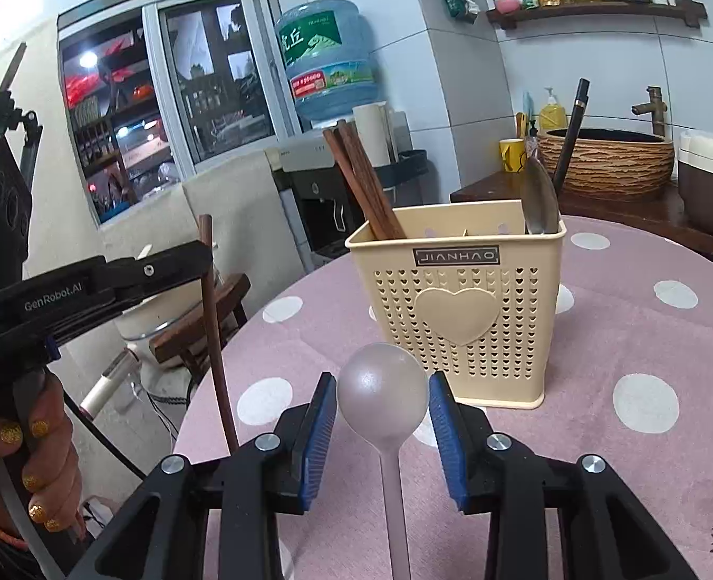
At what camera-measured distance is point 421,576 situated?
140 mm

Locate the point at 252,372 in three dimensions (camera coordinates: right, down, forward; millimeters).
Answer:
(-129, 101, 379)

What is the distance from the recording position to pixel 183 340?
0.507m

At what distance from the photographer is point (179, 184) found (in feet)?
2.822

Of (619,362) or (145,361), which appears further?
(145,361)

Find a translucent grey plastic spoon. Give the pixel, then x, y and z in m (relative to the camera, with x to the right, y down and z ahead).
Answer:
(384, 397), at (0.010, 0.040, 0.115)

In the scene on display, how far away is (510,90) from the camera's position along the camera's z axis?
2.972ft

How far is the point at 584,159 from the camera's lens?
517 mm

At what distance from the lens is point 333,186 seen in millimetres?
865

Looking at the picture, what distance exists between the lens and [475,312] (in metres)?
0.200

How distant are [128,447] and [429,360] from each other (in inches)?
47.07

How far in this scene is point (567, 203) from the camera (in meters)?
0.579

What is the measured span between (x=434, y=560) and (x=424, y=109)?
97.5 cm

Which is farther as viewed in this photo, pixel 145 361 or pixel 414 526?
pixel 145 361

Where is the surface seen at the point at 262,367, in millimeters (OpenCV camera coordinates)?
(-116, 94, 381)

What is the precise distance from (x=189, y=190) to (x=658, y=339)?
111.6 centimetres

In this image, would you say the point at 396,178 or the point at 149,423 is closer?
the point at 396,178

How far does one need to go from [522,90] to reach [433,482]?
119.4 centimetres
